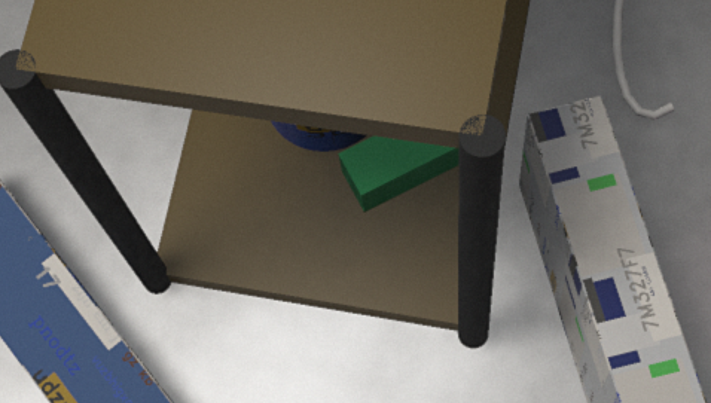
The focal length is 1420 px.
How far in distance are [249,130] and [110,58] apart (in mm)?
266

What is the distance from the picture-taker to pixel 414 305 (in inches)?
29.16

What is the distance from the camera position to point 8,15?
2.733 ft

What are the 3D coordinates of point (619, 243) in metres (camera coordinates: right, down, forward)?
(0.120, 0.019, 0.660)

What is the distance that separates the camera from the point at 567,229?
0.664 m

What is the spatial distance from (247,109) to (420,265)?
254mm

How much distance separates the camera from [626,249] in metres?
0.659

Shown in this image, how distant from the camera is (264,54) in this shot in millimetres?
513

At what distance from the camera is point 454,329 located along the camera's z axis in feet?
2.452

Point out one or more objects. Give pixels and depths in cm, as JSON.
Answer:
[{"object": "block", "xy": [391, 167], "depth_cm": 73.9}, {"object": "box", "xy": [618, 311], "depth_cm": 64.9}]

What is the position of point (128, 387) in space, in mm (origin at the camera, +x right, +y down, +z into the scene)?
(-115, 94, 712)

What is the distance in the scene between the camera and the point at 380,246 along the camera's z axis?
2.471ft

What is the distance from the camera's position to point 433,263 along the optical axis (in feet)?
2.453
